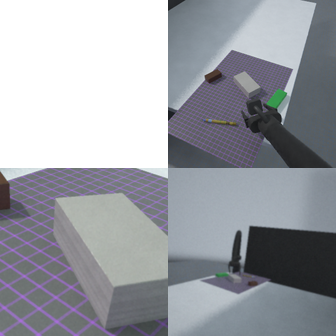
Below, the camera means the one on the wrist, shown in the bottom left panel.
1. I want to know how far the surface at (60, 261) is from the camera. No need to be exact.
25cm, roughly.
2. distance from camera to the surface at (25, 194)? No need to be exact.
The depth is 34cm.
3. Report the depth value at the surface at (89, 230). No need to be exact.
Roughly 22cm from the viewpoint.
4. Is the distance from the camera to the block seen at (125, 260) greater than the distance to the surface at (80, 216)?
No
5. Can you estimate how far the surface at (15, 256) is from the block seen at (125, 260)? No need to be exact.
roughly 9cm
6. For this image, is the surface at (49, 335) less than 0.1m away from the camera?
No
